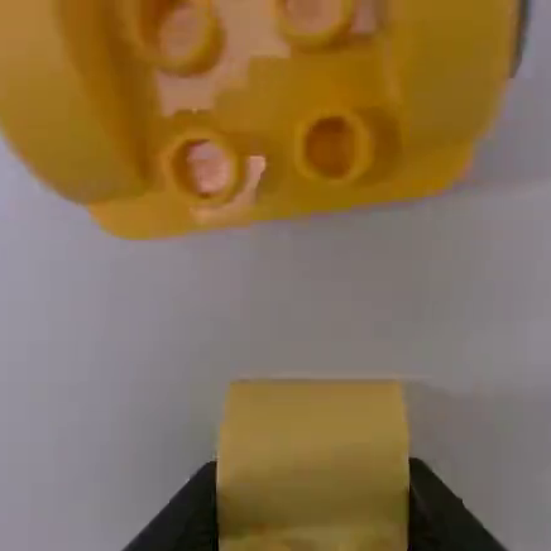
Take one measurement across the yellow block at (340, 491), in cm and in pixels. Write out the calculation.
Physical size ≈ 3.1 cm
Endpoints: (216, 491), (408, 491)
Size in the image = 408 - 216 = 192 px
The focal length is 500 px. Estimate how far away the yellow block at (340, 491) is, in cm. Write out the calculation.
Depth = focal length * physical size / size in the image = 500 * 3.1 / 192 = 8.1 cm
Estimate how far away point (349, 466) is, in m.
0.079
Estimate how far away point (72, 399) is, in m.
0.098
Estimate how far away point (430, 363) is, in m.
0.092
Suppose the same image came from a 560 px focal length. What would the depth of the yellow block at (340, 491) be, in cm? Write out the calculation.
Depth = focal length * physical size / size in the image = 560 * 3.1 / 192 = 9.0 cm
